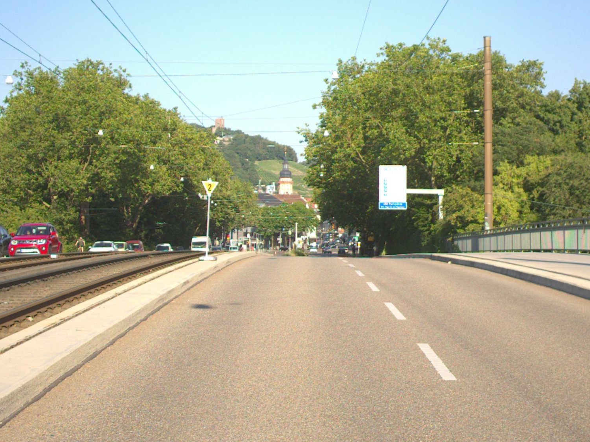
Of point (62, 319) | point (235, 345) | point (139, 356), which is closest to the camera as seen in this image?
point (139, 356)

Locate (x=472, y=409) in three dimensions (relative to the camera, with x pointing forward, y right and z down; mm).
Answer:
(9810, 1294, 1364)

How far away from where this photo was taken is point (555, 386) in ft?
36.2

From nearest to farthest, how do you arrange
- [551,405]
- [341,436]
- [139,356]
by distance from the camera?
[341,436], [551,405], [139,356]

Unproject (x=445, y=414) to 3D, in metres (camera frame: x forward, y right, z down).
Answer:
(9.57, 1.07, 1.37)

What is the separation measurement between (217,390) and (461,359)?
304 centimetres

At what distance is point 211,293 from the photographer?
69.3 feet

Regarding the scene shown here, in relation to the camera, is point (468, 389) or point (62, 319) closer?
point (468, 389)

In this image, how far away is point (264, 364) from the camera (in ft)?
40.4

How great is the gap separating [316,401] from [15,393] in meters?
2.23

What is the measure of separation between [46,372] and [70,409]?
80 cm

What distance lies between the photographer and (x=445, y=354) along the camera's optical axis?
13223 millimetres

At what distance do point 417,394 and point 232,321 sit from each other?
6.09 metres

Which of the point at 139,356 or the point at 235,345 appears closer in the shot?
the point at 139,356

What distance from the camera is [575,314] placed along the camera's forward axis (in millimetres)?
18200

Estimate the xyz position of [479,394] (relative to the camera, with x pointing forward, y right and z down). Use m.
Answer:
(10.62, 1.45, 1.36)

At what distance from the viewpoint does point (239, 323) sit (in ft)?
53.3

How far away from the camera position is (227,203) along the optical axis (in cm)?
3306

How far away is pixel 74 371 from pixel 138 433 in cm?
271

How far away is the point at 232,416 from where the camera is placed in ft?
31.0

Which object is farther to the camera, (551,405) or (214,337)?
(214,337)

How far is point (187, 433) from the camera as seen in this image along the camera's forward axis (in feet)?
28.5

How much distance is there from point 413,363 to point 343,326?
3.65 m
